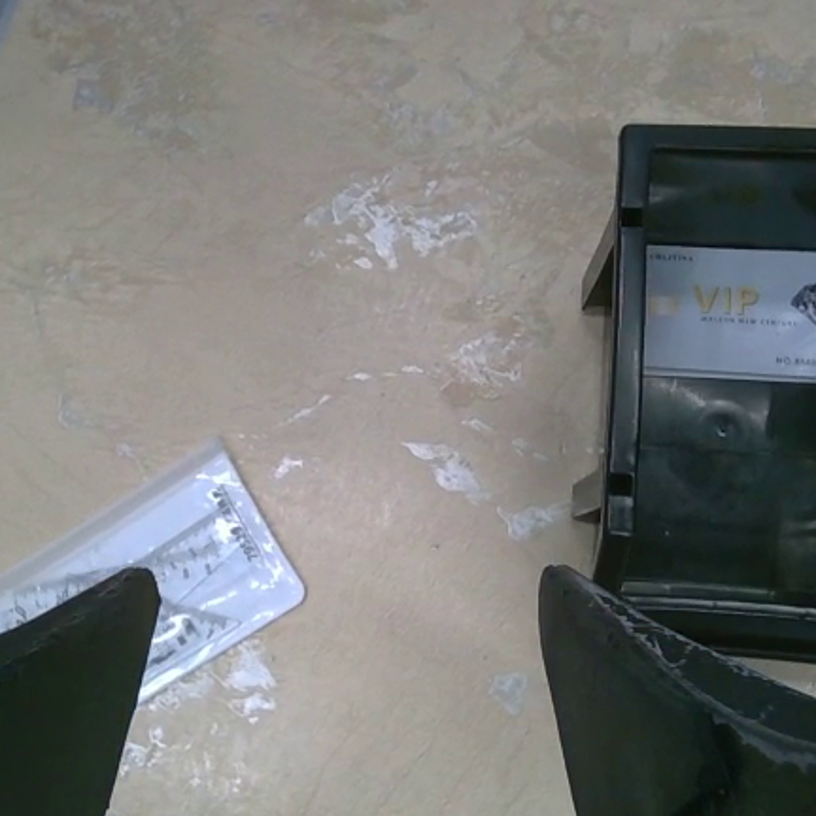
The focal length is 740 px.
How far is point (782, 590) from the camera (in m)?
0.29
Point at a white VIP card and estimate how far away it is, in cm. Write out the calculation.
Pixel: (730, 312)
Edges: (744, 379), (749, 250)
Span in the image = √((749 - 744)² + (379 - 250)²) = 129 px
Real span ≈ 5.5 cm
Distance = focal length × real span / span in the image = 740 × 5.5 / 129 = 31.6 cm
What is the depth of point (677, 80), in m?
0.33
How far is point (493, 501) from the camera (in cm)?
31.3
